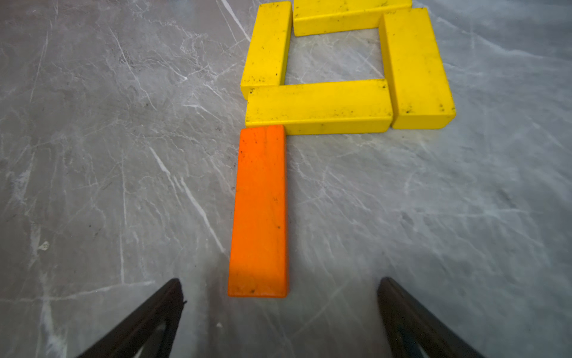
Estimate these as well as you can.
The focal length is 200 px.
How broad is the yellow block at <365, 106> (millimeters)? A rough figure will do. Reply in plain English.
That'd be about 32 mm.
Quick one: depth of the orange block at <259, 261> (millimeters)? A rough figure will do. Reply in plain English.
The camera is 99 mm from the orange block at <259, 261>.
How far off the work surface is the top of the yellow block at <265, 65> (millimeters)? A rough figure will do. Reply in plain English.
Its top is 15 mm up.
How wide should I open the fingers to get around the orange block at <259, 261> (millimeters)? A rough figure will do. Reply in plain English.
About 29 mm, judging by the image.
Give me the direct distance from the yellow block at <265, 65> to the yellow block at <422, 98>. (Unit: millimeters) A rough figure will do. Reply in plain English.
I get 105 mm.
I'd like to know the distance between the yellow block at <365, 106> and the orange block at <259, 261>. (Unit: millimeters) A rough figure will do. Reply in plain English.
About 103 mm apart.
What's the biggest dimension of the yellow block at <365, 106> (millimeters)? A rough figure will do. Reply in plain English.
Around 91 mm, longest side.
